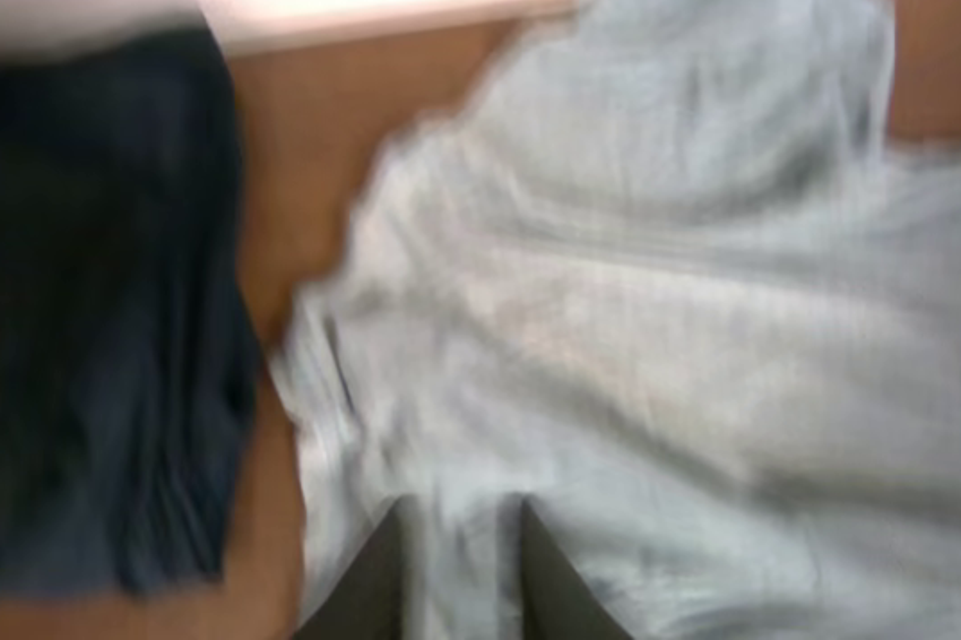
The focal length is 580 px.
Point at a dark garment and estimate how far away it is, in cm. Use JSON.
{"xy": [76, 352], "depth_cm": 22.8}
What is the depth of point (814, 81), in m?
0.285
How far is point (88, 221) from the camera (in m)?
0.236
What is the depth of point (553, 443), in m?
0.262
